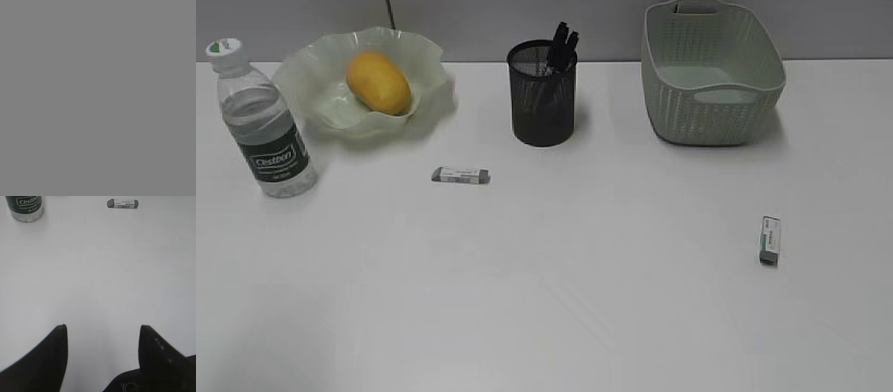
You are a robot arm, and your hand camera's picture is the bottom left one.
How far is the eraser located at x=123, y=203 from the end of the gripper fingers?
About 14.5 inches.
